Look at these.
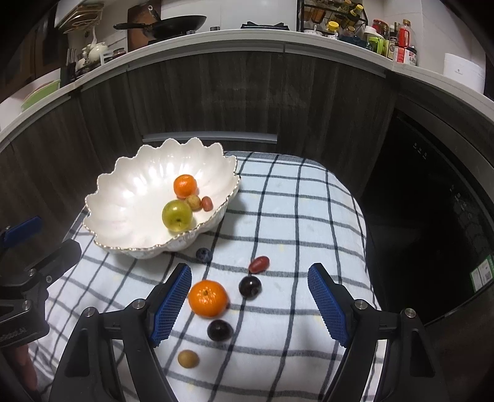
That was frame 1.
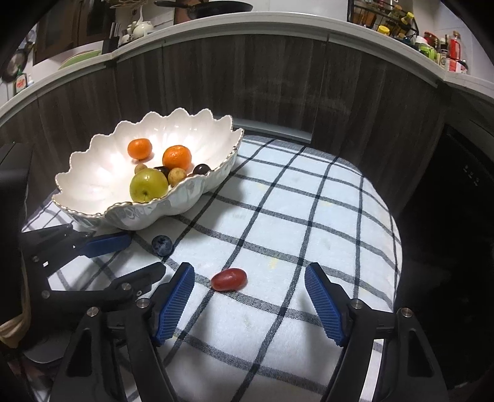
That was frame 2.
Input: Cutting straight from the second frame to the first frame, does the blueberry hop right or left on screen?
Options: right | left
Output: right
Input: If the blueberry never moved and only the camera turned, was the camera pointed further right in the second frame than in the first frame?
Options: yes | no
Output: yes
